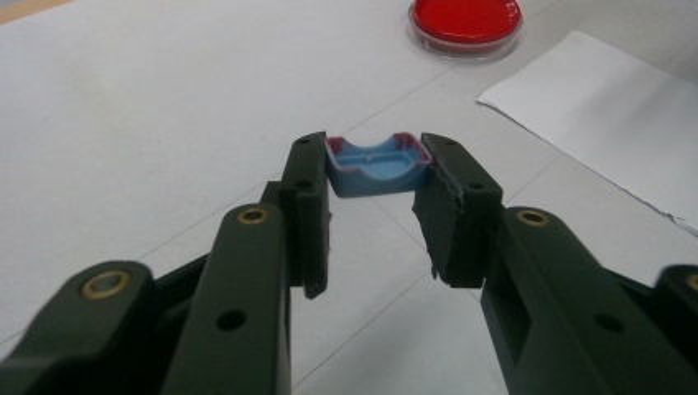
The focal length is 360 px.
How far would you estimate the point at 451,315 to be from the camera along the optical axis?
0.15 metres

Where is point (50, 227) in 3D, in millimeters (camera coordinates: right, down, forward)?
(-150, 16, 178)

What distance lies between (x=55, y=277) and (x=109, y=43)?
0.20m

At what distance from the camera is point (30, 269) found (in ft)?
0.54

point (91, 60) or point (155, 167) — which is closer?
point (155, 167)

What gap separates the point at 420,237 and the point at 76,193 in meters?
0.18

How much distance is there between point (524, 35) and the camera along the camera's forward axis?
0.26 metres

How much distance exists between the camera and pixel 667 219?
0.17 meters

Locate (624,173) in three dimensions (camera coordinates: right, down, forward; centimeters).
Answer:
(14.4, -1.2, 18.4)

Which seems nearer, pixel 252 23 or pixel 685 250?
pixel 685 250

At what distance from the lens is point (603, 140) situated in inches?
7.77

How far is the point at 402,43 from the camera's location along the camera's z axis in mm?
259

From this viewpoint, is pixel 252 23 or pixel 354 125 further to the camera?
pixel 252 23

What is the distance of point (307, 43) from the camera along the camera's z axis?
0.867ft

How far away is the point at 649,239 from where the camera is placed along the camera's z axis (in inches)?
6.38

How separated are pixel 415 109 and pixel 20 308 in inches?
8.67

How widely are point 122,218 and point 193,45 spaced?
155mm

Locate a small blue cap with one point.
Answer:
[377, 165]
